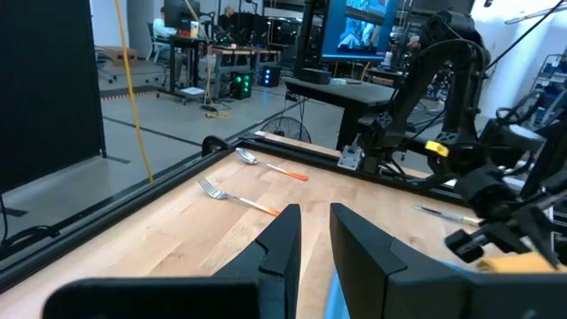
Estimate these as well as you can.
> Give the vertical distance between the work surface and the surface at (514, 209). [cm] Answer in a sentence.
Its height is 15.2 cm.
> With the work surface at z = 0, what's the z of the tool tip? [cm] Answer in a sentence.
The drop is 25.8 cm.
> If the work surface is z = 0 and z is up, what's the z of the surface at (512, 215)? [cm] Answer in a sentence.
Its height is 14.4 cm.
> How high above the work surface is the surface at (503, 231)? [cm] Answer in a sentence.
It's 12.1 cm up.
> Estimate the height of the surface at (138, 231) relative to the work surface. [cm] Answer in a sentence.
Its height is 0.0 cm.
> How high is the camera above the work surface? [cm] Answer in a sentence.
It's 31.7 cm up.
